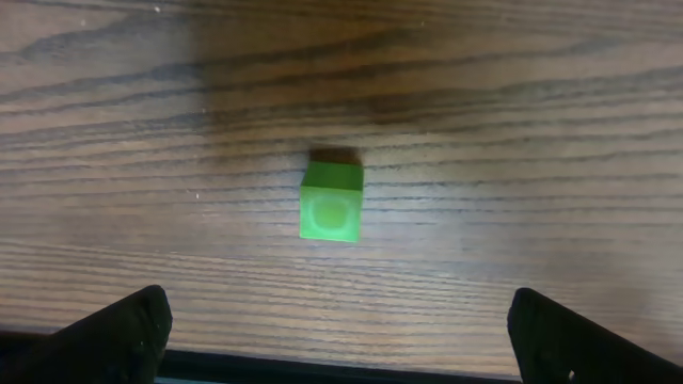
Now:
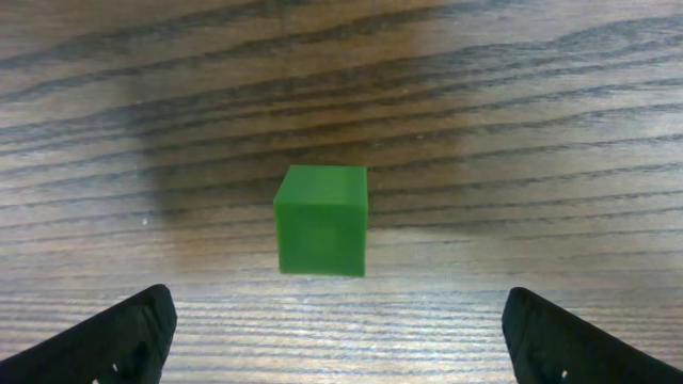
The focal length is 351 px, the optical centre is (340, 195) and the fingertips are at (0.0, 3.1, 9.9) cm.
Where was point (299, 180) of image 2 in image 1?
[316, 173]
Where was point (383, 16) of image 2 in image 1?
[381, 65]
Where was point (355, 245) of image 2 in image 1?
[352, 221]
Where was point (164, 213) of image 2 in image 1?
[213, 190]
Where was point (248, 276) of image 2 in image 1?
[270, 241]
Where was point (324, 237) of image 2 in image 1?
[332, 214]
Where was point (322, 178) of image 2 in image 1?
[332, 172]
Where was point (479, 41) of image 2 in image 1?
[444, 85]
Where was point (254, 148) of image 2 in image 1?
[284, 148]
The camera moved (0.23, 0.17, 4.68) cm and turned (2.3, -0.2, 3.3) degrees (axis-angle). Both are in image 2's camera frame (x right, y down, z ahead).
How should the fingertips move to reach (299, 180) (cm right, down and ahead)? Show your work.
Same point in image 1: (316, 173)
Lens distortion: small
With the camera's turn undone = (316, 173) rotated by (-2.3, 0.2, -3.3) degrees = (316, 188)
Shift in x = 316 - 299 = 17 px
Pixels from centre = 316 - 340 = -24 px
Depth = (focal length * move right - pixels from centre * move ahead) / shift = (351 * 0.23 - (-24) * 4.68) / 17 = (80.73 - (-112.32)) / 17 = 193.05 / 17 = 11.4 cm
Right of the camera = (x - centre x) * depth / focal length = (299 - 340) * 11.4 / 351 = -1.3 cm
Down from the camera = (y - centre y) * depth / focal length = (180 - 195) * 11.4 / 351 = -0.5 cm
Offset = (right, down, depth) - fingertips = (-1.3, -0.5, 11.4) - (0.0, 3.1, 9.9) = (-1.3, -3.6, 1.5) cm
Between the fingers? no
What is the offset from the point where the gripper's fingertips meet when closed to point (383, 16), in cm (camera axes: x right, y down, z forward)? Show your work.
Same point in image 1: (381, 65)
Lens distortion: small
With the camera's turn undone = (381, 65) rotated by (-2.3, 0.2, -3.3) degrees = (375, 79)
Shift in y = 79 - 16 = 63 px
Pixels from centre = 79 - 195 = -116 px
Depth = (focal length * move down - pixels from centre * move ahead) / shift = (351 * 0.17 - (-116) * 4.68) / 63 = (59.67 - (-542.88)) / 63 = 602.55 / 63 = 9.6 cm
Right of the camera = (x - centre x) * depth / focal length = (383 - 340) * 9.6 / 351 = 1.2 cm
Down from the camera = (y - centre y) * depth / focal length = (16 - 195) * 9.6 / 351 = -4.9 cm
Offset = (right, down, depth) - fingertips = (1.2, -4.9, 9.6) - (0.0, 3.1, 9.9) = (1.2, -8.0, -0.3) cm
Between the fingers? no
